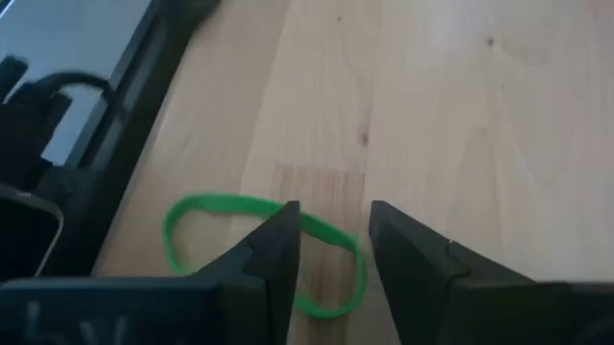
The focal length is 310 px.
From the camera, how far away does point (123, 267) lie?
113 mm

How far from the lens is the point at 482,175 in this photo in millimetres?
119

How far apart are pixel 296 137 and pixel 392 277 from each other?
0.217 feet

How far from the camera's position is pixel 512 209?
11.3 centimetres

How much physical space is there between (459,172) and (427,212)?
0.84 inches

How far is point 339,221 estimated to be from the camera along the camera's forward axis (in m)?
0.116

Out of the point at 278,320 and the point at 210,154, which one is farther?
the point at 210,154

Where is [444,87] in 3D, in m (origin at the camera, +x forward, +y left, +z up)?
(0.134, -0.059, 0.036)

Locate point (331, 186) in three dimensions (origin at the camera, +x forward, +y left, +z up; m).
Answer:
(0.121, -0.009, -0.006)

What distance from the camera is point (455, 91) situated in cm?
13.3

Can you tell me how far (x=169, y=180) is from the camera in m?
0.125

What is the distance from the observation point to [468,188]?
0.118 metres

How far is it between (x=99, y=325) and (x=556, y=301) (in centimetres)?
5.5

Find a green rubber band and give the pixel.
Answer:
(234, 204)

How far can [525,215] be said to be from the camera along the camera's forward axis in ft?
0.368

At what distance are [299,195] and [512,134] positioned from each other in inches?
3.49

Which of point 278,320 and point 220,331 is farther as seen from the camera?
point 278,320

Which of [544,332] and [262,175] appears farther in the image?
[262,175]
